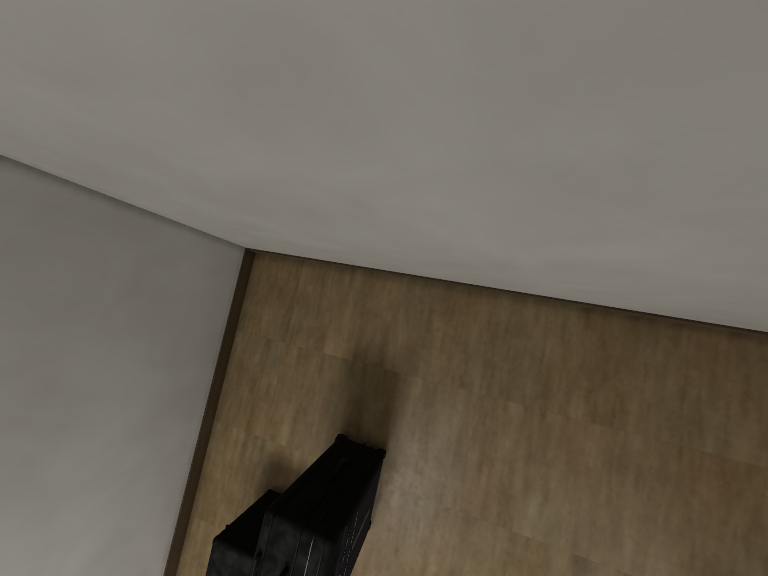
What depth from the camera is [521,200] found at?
482mm

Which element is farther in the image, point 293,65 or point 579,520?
point 579,520

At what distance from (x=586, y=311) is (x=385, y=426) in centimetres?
122.7

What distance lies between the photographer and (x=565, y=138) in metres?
0.319

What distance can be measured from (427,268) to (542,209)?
31.08 inches

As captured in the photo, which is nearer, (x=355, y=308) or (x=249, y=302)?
(x=355, y=308)

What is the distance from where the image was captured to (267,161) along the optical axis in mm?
530

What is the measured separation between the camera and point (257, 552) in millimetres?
931

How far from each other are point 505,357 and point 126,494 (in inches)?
80.46

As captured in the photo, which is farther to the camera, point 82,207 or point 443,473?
point 443,473

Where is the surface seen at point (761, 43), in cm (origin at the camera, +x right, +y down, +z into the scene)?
(26.6, -17.2, 19.5)

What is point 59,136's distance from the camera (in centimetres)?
61.4

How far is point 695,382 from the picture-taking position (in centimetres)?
126.1

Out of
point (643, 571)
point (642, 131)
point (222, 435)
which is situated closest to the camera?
point (642, 131)

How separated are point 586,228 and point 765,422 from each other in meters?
1.565

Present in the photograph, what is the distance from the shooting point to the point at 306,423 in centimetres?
167.6

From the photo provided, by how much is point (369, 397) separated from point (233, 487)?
1.066 meters

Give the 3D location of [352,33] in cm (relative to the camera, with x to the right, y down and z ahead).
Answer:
(-2.8, -22.8, 24.7)

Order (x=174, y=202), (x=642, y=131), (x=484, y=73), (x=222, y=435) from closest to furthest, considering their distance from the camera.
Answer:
1. (x=484, y=73)
2. (x=642, y=131)
3. (x=174, y=202)
4. (x=222, y=435)

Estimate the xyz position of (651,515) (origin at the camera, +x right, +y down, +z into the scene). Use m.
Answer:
(1.197, 1.018, 1.236)

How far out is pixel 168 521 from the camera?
164.1 cm

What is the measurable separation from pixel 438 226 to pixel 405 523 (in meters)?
1.609

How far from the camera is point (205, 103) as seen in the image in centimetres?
39.0
